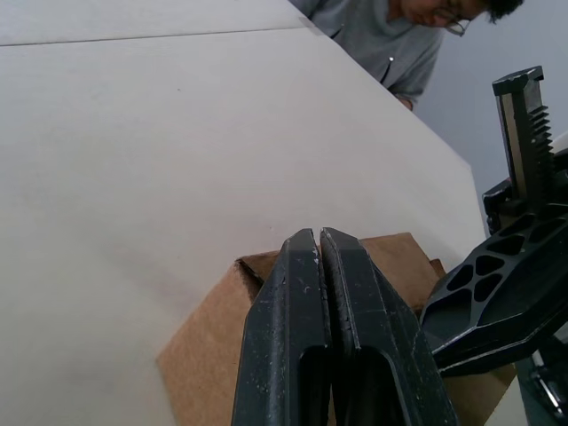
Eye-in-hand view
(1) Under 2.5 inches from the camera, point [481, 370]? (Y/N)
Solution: N
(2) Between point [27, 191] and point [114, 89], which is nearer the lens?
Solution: Point [27, 191], I think.
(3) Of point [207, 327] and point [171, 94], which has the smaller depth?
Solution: That would be point [207, 327].
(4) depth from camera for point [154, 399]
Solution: Approximately 4.4 inches.
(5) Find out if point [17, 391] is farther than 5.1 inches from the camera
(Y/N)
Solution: N
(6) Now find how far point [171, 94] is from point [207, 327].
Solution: About 7.2 inches apart.
